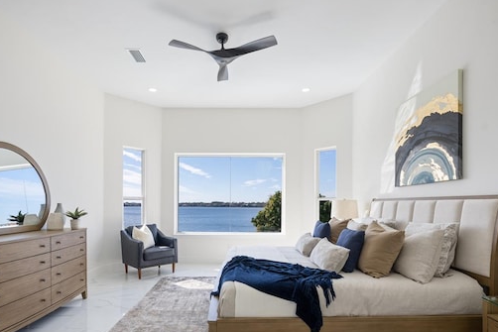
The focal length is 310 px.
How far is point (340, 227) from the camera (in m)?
3.577
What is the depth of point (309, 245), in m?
3.525
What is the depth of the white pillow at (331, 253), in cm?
264.3
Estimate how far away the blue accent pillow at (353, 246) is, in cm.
272.3
